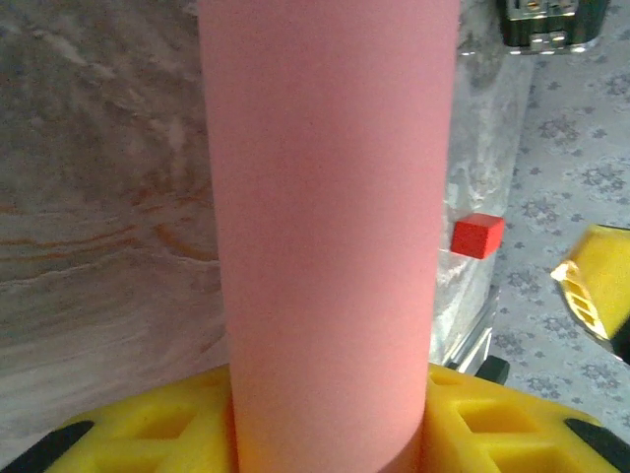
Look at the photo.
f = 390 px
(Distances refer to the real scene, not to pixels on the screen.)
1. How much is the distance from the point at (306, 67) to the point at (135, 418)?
6.4 cm
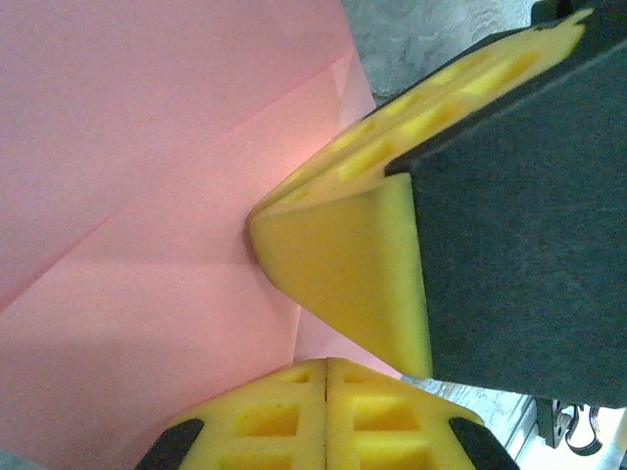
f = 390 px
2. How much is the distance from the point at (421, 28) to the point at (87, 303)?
10.3 cm
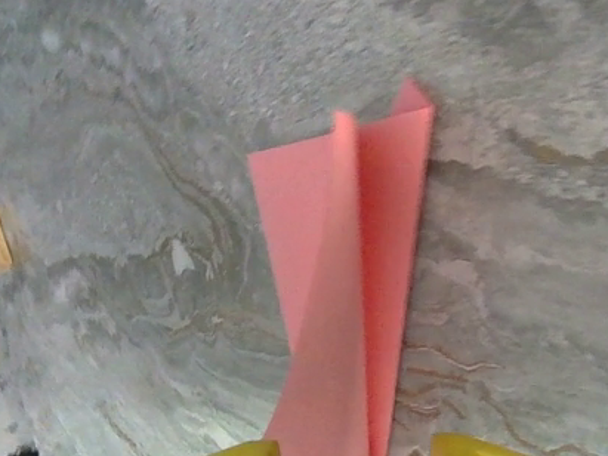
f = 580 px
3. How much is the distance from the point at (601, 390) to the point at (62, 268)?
40.9 cm
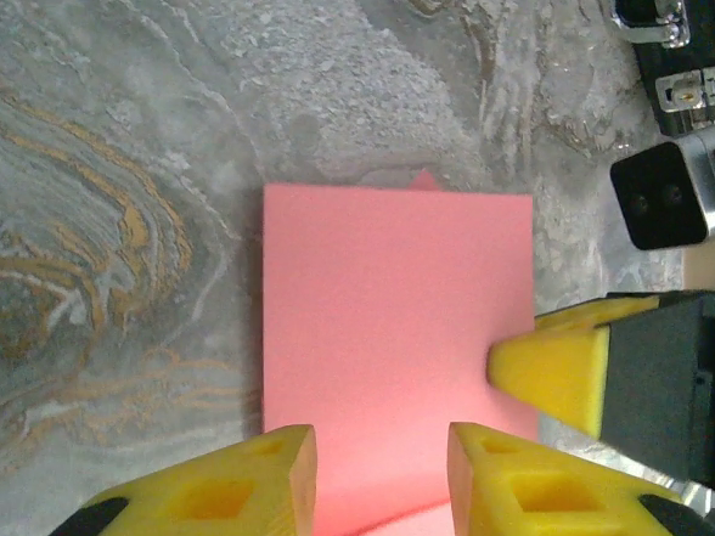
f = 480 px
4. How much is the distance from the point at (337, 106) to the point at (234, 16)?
3.9 cm
